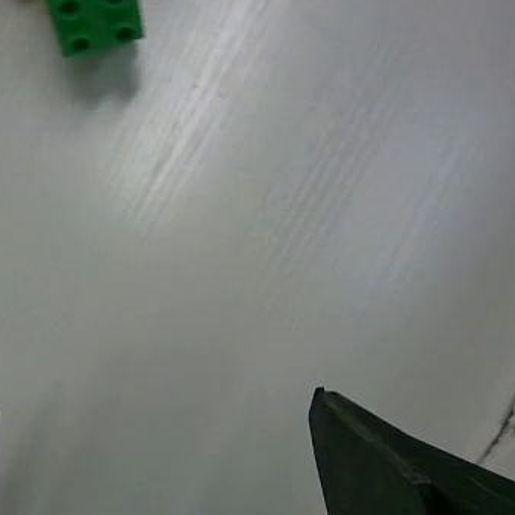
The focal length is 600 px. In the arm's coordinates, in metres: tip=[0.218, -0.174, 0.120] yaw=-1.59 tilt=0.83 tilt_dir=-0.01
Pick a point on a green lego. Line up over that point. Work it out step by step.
Green lego: pixel (91, 0)
Spot straight below the gripper: (163, 361)
Error right in the picture ≈ -0.021 m
Error up in the picture ≈ 0.126 m
Picture right, in the arm's axes = (cos(yaw), sin(yaw)) = (cos(-1.59), sin(-1.59)) = (-0.019, -1.000)
Picture up, in the arm's axes = (-sin(yaw), cos(yaw)) = (1.000, -0.019)
Move = error right × picture right + error up × picture up = -0.021 × (-0.019, -1.000) + 0.126 × (1.000, -0.019) = (0.126, 0.019) m
New position = tip + move = (0.218, -0.174) + (0.126, 0.019) = (0.344, -0.155) m
Length of the move = √(0.126² + 0.019²) = 0.127 m
Lined up before moving (within 0.02 m)? 0.127 ≥ 0.02, so no
